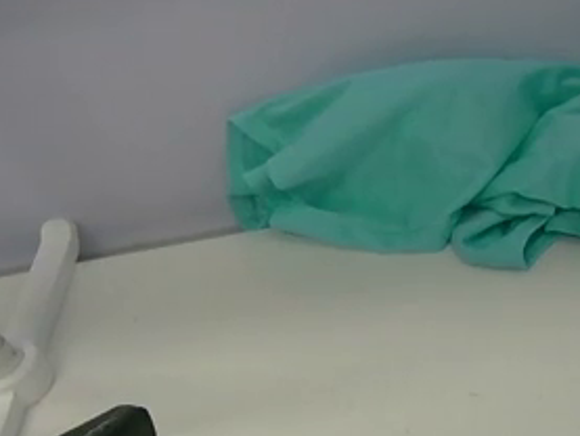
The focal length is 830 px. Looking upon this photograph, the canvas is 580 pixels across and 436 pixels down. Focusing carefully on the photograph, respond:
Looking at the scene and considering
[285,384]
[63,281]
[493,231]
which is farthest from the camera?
[63,281]

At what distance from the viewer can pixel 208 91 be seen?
73.1cm

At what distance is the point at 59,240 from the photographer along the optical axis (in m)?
0.790

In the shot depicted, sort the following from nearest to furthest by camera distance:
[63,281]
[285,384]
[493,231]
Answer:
[285,384]
[493,231]
[63,281]

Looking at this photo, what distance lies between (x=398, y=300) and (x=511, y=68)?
0.219 m

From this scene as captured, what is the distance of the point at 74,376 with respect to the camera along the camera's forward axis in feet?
2.199

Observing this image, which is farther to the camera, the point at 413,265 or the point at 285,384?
the point at 413,265

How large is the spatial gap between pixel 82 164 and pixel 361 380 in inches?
13.23

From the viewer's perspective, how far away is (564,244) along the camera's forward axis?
673 mm

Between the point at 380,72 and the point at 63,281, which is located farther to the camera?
the point at 63,281

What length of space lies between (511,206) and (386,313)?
140 mm

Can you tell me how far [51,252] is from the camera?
2.556 ft

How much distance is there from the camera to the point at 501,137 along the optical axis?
69.1cm

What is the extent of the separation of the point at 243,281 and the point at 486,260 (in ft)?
0.686

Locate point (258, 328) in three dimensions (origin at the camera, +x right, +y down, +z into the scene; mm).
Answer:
(-25, 89, 671)

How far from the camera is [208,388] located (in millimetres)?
627

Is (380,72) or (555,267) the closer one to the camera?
(555,267)

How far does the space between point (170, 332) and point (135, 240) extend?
0.521ft

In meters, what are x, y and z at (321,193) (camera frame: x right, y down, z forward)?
(0.029, -0.021, 0.750)

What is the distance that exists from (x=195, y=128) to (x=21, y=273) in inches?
8.73

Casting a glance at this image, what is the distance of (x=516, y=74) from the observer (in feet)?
2.268

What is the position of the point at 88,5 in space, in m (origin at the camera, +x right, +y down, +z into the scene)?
(-0.155, -0.164, 0.690)

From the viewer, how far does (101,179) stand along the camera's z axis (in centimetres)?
78.2
